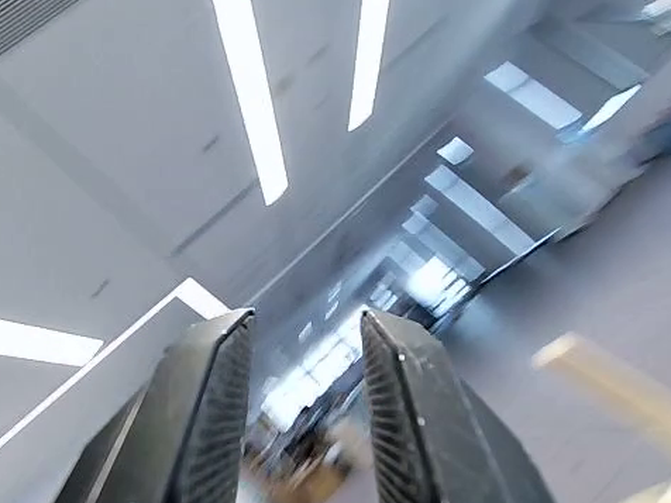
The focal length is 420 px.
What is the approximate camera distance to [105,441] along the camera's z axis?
0.185 feet

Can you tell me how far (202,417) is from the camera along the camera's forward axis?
60 mm

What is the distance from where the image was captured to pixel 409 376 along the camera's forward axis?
2.60 inches

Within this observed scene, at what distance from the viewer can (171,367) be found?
67mm

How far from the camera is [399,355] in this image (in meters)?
0.070

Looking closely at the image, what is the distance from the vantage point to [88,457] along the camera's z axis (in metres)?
0.055

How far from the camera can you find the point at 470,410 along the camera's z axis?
0.061 meters

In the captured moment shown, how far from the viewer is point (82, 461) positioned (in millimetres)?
55

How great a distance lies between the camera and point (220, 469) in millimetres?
64
